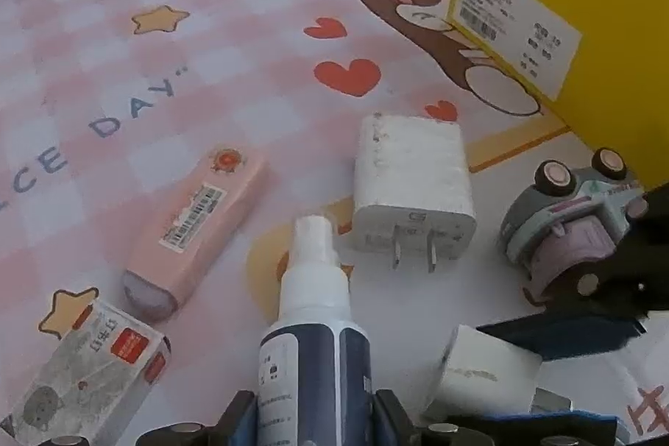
depth from camera for the navy-and-white plastic spray bottle
Answer in centimetres. -> 13.7
What's the distance between the yellow cardboard box at (x=650, y=37) and the big white charger at (x=414, y=185)? Answer in centimetres. -> 12.8
Can you tell whether the big white charger is broader than 2.3 centimeters? True or false? -> true
Can you tell how far the big white charger is from the camera? Answer in centimetres. -> 19.1
